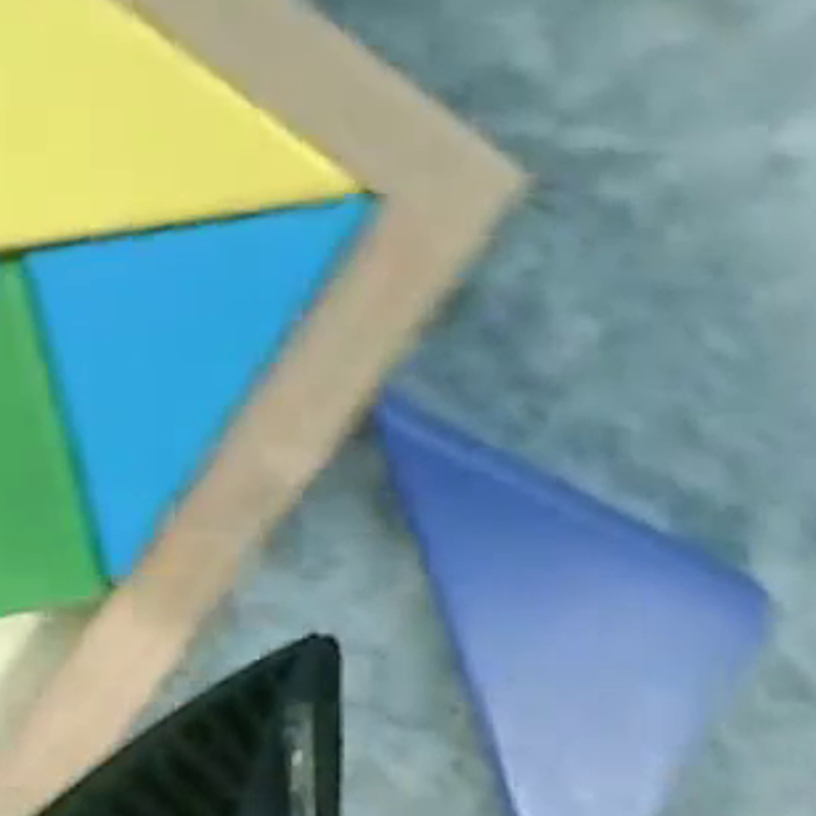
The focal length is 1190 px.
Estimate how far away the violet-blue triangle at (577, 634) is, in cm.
12.8
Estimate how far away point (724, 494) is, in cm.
13.2
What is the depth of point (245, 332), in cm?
11.8
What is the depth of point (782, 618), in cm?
13.5
